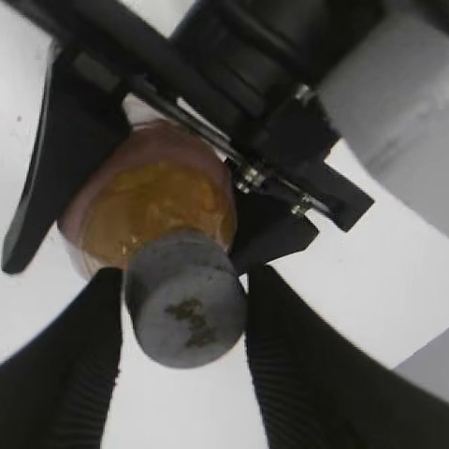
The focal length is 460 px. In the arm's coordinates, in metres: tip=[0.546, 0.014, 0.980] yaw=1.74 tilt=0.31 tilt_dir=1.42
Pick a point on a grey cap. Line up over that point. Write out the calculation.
Grey cap: pixel (186, 304)
Where the gripper would land: (186, 303)
Offset right in the picture ≈ -0.005 m
Offset up in the picture ≈ 0.013 m
Picture right, in the arm's axes = (cos(yaw), sin(yaw)) = (cos(1.74), sin(1.74)) = (-0.168, 0.986)
Picture up, in the arm's axes = (-sin(yaw), cos(yaw)) = (-0.986, -0.168)
Move = offset right × picture right + offset up × picture up = -0.005 × (-0.168, 0.986) + 0.013 × (-0.986, -0.168) = (-0.012, -0.007) m
Goal = tip + move = (0.546, 0.014) + (-0.012, -0.007) = (0.534, 0.007) m
Length of the move = √((-0.012)² + (-0.007)²) = 0.014 m
Lined up before moving (within 0.02 m)? 0.014 < 0.02, so yes
